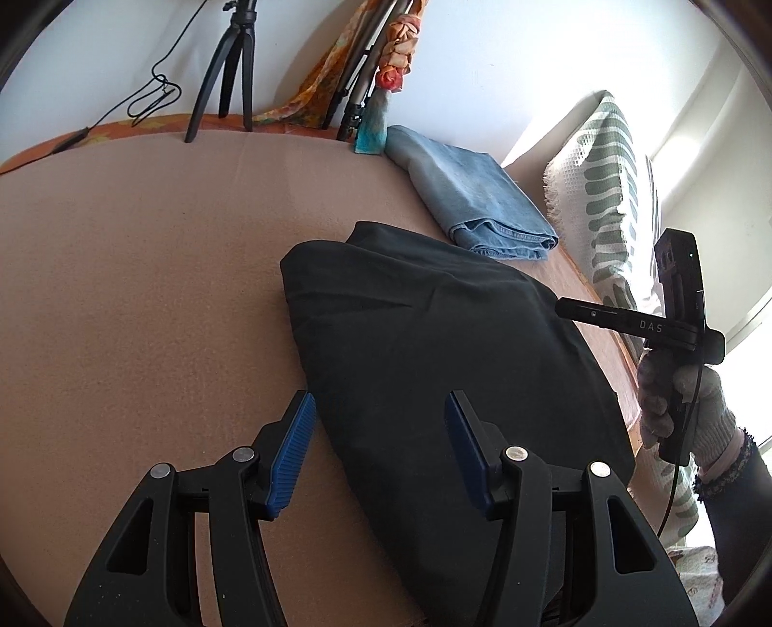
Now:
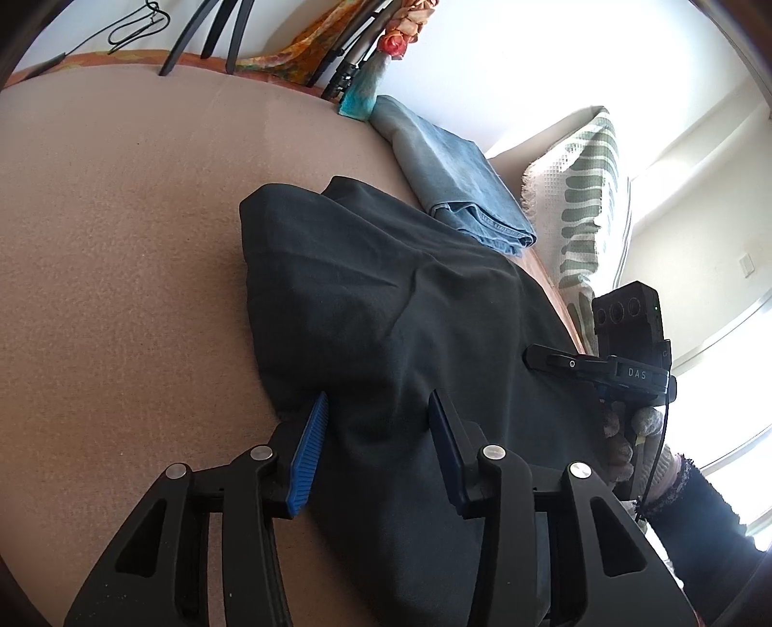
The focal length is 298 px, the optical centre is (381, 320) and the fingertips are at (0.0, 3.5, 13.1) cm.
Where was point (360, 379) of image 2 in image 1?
[383, 388]
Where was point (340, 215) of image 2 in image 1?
[362, 256]
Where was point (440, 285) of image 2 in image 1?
[457, 299]
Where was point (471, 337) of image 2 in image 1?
[488, 342]
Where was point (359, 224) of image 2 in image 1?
[380, 260]
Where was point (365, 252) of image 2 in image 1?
[385, 281]
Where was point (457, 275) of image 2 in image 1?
[474, 287]
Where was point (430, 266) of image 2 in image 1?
[448, 284]
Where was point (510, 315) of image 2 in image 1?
[526, 320]
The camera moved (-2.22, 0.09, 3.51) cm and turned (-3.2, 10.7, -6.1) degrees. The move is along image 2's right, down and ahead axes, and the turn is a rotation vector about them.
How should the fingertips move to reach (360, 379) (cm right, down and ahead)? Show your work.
Match in image 1: (383, 388)
Lens distortion: small
Corrected for the turn = (383, 388) rotated by (3.2, -10.7, 6.1) degrees = (321, 369)
Parallax in x = 321 - 360 = -39 px
Pixels from centre = 321 - 381 = -60 px
Depth = (focal length * move right - pixels from centre * move ahead) / parallax = (298 * (-2.22) - (-60) * 3.51) / (-39) = (-661.56 - (-210.6)) / (-39) = -450.96 / (-39) = 11.6 cm
Right of the camera = (x - centre x) * depth / focal length = (360 - 381) * 11.6 / 298 = -0.8 cm
Down from the camera = (y - centre y) * depth / focal length = (379 - 320) * 11.6 / 298 = 2.3 cm
From the fingertips = (right, down, depth) - fingertips = (-0.8, 2.3, 11.6) - (0.0, 3.5, 13.1) = (-0.8, -1.2, -1.5) cm
Would the fingertips close on that exact spot? maybe
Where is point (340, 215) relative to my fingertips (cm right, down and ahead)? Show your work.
Match in image 1: (362, 256)
Lens distortion: small
Corrected for the turn = (362, 256) rotated by (3.2, -10.7, 6.1) degrees = (312, 231)
Parallax in x = 312 - 340 = -28 px
Pixels from centre = 312 - 381 = -69 px
Depth = (focal length * move right - pixels from centre * move ahead) / parallax = (298 * (-2.22) - (-69) * 3.51) / (-28) = (-661.56 - (-242.19)) / (-28) = -419.37 / (-28) = 15.0 cm
Right of the camera ≈ -2.1 cm
Down from the camera ≈ -5.6 cm
From the fingertips = (right, down, depth) - fingertips = (-2.1, -5.6, 15.0) - (0.0, 3.5, 13.1) = (-2.1, -9.1, 1.9) cm
Would the fingertips close on that exact spot? no
